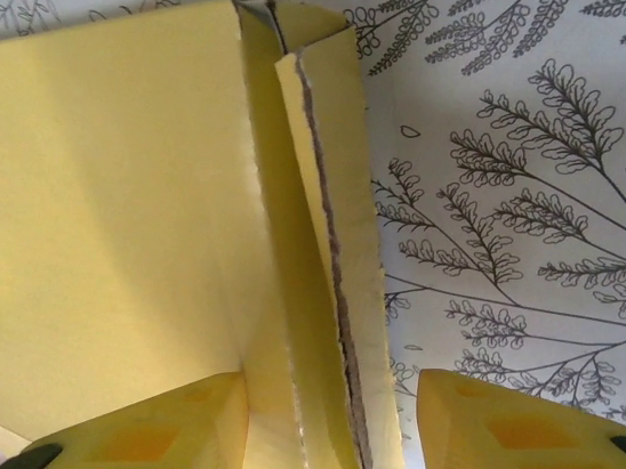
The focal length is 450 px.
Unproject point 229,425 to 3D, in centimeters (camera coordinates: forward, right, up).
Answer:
(7.9, -1.5, -3.3)

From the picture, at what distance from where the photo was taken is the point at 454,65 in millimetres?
83

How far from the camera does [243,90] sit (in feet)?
0.217

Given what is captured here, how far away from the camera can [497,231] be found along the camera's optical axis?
9.5 centimetres

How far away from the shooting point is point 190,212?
84mm

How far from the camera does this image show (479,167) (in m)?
0.090

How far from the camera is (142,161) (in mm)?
85

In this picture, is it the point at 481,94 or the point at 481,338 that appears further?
the point at 481,338

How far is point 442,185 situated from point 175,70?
58 mm

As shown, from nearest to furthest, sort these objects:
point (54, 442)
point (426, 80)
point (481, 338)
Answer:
1. point (54, 442)
2. point (426, 80)
3. point (481, 338)

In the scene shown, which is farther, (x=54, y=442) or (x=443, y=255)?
(x=443, y=255)

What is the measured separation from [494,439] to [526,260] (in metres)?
0.044

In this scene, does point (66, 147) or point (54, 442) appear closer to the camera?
point (54, 442)

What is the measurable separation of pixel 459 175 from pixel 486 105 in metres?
0.015

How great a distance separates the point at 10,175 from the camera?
0.365 ft

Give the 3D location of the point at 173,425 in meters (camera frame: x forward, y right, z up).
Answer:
(0.072, -0.022, -0.030)

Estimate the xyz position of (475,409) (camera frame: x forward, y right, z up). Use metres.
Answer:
(0.072, 0.026, -0.028)

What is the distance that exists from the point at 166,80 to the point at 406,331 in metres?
0.086

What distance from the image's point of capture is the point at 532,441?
2.79 inches

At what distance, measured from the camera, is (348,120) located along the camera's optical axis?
7.8 cm

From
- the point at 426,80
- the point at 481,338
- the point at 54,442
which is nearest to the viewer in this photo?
the point at 54,442

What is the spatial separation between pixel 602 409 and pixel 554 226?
50mm
